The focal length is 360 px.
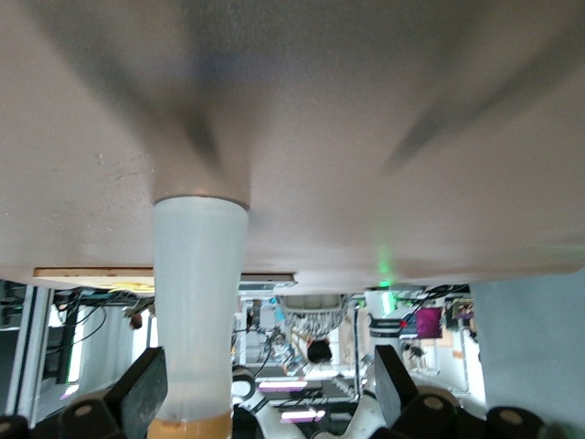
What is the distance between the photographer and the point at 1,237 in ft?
1.173

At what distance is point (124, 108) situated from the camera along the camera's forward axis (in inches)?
5.31

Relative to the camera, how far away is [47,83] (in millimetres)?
119

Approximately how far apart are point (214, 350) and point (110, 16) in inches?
7.74

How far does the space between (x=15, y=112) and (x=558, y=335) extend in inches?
75.03

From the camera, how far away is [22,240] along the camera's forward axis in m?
0.381

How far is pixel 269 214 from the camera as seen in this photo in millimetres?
289

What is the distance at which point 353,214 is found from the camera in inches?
11.49

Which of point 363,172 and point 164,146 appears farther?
point 363,172

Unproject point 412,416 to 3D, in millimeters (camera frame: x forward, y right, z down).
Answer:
(98, 33, 55)

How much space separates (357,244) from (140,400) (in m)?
0.341

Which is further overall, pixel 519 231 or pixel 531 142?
pixel 519 231

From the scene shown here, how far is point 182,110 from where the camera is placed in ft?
0.450

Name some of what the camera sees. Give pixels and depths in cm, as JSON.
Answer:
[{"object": "bottle", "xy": [196, 311], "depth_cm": 23.3}]

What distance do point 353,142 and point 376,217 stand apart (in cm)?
14.8

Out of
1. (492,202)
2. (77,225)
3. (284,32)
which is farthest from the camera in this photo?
(77,225)

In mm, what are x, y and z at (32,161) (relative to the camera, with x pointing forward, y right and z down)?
(180, -135, -31)

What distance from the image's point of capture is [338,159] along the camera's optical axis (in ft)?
0.608
